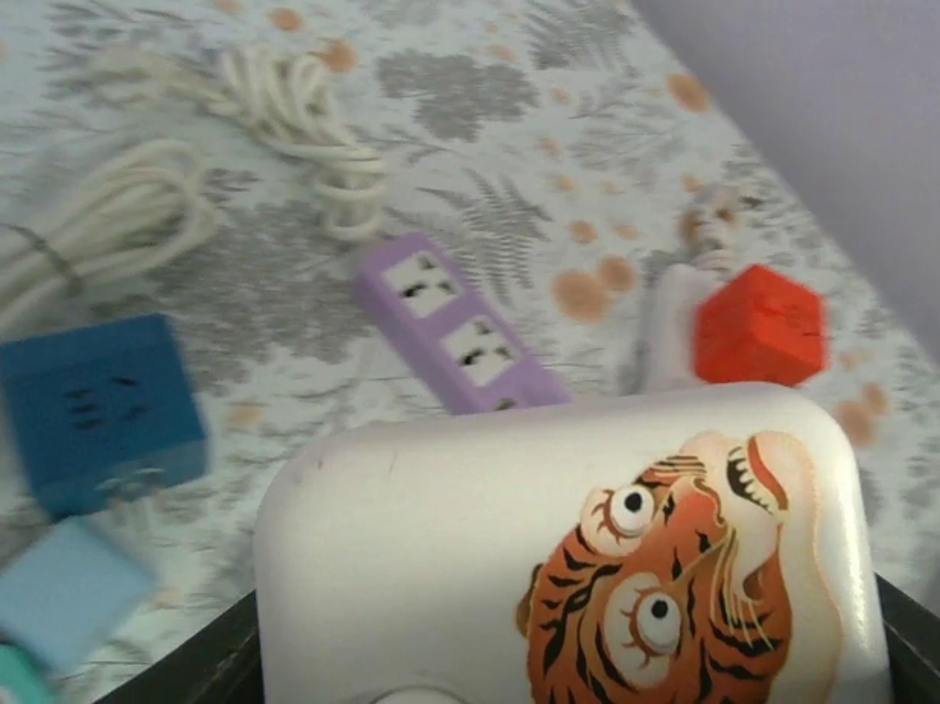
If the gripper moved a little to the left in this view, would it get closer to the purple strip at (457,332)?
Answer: yes
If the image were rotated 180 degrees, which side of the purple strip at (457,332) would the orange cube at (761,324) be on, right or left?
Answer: left
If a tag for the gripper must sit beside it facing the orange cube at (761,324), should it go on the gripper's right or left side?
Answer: right
